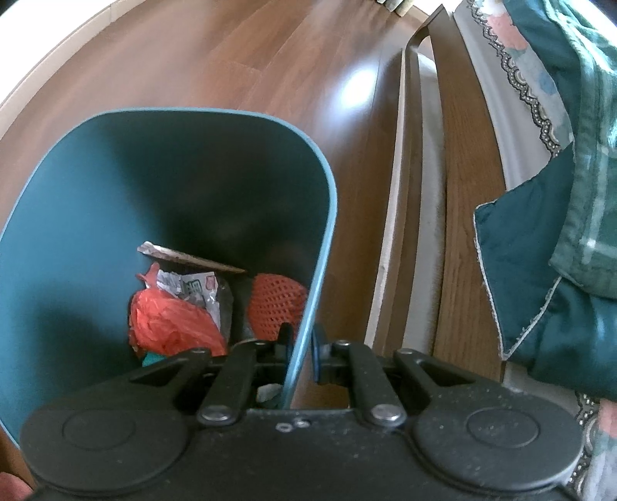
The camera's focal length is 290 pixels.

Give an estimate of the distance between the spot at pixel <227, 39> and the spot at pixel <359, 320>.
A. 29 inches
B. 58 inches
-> A
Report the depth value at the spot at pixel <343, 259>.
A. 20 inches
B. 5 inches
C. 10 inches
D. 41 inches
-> A
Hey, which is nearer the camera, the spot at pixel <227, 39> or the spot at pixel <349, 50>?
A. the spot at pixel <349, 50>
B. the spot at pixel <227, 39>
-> B
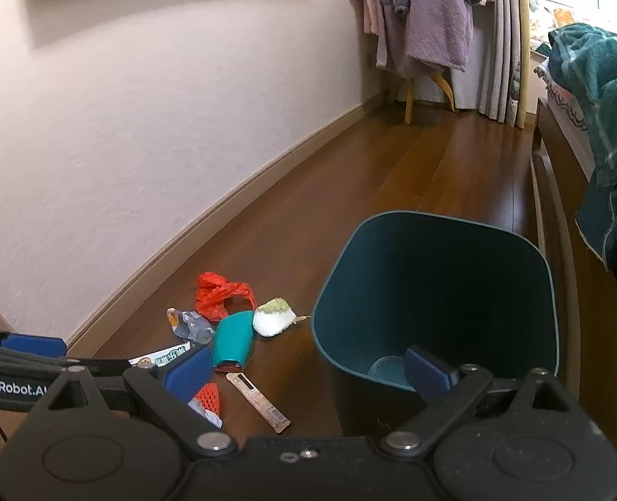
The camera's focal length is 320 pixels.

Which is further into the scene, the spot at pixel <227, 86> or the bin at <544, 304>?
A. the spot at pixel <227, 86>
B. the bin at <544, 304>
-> A
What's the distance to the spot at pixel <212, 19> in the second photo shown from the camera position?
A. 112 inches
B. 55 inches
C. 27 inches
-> C
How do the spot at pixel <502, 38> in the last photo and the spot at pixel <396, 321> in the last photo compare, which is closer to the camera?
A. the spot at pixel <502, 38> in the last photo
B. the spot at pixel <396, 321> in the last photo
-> B
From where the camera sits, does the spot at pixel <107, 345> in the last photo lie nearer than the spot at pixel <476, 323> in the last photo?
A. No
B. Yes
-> A
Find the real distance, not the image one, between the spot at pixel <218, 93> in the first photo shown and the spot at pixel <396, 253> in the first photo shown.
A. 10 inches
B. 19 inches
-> B
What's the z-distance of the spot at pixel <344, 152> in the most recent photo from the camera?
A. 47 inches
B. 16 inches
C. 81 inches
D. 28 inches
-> A
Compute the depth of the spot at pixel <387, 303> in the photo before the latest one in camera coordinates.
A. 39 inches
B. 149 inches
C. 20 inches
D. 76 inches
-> C
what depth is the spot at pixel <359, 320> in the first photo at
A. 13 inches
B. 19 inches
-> B
